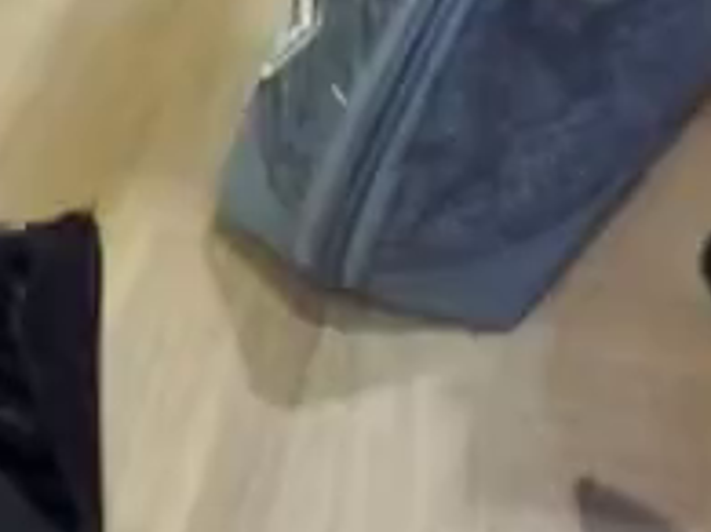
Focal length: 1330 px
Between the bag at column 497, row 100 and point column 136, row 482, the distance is 4.3 in.
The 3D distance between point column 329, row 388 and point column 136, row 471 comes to 1.8 in.
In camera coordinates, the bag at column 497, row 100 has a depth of 11.0 in.
